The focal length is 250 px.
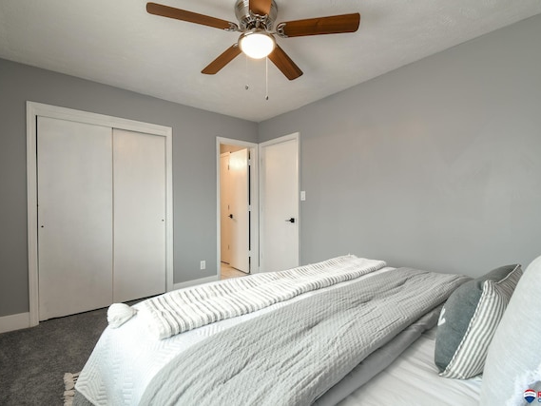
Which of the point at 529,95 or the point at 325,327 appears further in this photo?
the point at 529,95

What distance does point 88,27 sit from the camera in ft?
6.20

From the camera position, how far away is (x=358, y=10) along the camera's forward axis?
1.70 metres

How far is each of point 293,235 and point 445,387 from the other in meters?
2.77

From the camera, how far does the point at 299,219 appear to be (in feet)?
11.2

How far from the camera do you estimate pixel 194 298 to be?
129cm

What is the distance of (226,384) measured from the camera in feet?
2.29

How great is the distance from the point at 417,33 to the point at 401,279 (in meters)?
1.83

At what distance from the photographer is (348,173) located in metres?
2.87

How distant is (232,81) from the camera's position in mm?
2663

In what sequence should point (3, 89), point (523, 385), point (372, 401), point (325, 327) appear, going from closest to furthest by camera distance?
1. point (523, 385)
2. point (372, 401)
3. point (325, 327)
4. point (3, 89)

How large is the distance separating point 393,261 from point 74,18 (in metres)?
3.24

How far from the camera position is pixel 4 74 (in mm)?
2324

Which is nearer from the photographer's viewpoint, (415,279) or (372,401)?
(372,401)

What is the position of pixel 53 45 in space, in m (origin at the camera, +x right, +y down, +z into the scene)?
(-1.76, -1.28, 2.10)

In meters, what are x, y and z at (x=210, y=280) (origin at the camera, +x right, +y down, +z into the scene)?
(-0.84, 1.08, 3.57)

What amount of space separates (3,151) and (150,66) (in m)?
1.52

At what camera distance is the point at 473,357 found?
30.1 inches

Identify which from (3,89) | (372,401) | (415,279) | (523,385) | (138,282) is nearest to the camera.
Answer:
(523,385)

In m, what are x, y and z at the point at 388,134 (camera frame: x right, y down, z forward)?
(1.19, -0.69, 2.52)

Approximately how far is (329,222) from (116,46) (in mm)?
2668

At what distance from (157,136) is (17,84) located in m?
1.24
